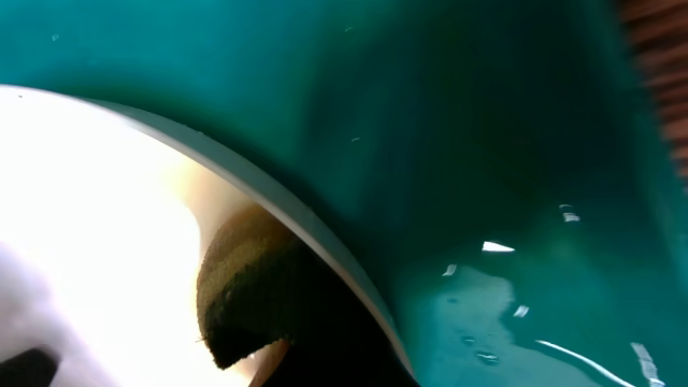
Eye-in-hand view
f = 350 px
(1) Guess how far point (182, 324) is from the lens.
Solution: Roughly 12.8 cm.
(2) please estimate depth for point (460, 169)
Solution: Roughly 8.0 cm.
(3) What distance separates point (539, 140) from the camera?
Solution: Roughly 7.5 cm.
